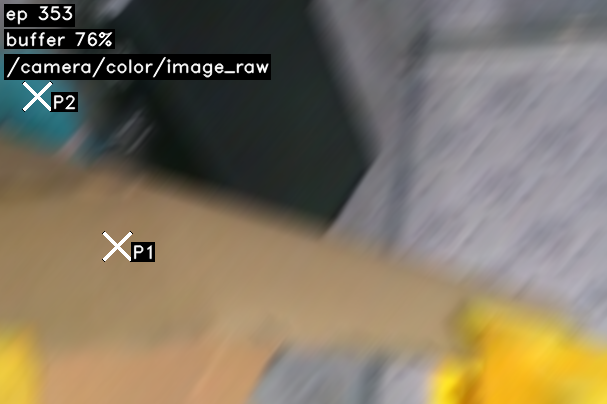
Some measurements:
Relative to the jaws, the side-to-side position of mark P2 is 5.2 inches left.
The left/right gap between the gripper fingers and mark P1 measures 1.3 inches left.
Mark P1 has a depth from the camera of 6.4 inches.
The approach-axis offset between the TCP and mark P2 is 12.1 inches.
